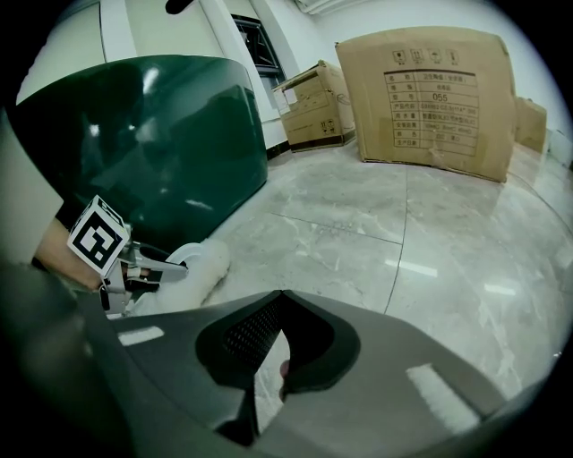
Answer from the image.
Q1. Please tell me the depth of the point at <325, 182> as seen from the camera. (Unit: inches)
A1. Close to 16.5 inches.

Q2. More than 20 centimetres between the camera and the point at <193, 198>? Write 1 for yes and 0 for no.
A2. 1

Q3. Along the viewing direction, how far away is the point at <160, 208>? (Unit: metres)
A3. About 0.262 metres from the camera.

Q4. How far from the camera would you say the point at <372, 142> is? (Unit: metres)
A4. I'd say 0.374 metres.

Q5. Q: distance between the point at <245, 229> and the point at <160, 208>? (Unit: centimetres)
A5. They're about 22.6 centimetres apart.

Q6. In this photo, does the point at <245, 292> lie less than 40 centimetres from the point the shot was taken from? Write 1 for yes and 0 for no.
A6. 1

